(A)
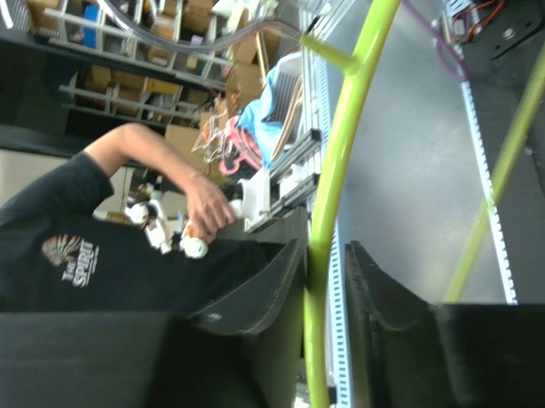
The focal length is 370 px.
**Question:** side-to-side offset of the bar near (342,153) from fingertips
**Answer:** right by 0.6 centimeters

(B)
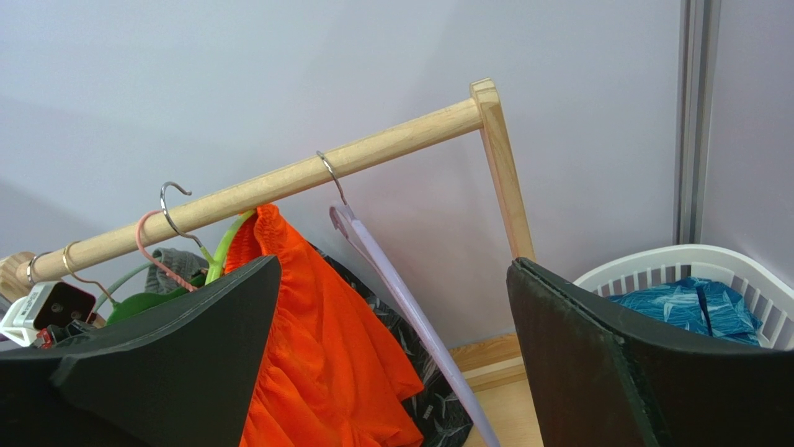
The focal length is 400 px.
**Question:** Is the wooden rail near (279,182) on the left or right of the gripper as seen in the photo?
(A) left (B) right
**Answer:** (A) left

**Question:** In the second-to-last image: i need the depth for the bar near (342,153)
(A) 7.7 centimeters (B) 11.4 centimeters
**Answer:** (B) 11.4 centimeters

